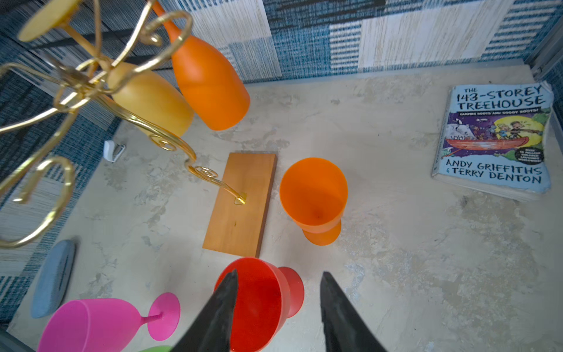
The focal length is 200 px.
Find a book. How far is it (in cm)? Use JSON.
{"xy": [489, 154], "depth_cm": 32.9}
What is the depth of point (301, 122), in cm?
49.3
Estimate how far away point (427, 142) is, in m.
0.39
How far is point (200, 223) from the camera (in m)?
0.46
